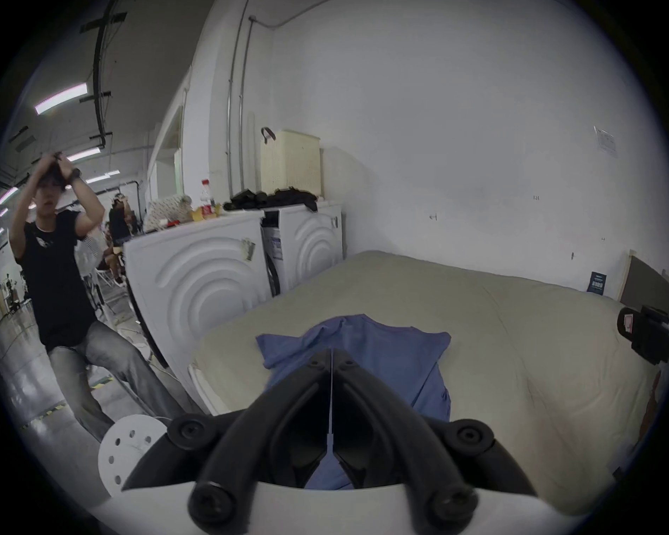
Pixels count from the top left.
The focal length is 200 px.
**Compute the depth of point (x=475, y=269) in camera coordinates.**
roughly 102cm

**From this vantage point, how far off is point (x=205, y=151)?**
roughly 119cm

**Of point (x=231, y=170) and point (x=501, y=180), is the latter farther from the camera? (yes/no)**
no

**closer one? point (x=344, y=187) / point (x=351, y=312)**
point (x=351, y=312)

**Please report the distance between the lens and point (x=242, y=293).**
roughly 76cm

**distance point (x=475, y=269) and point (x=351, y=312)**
roughly 89cm

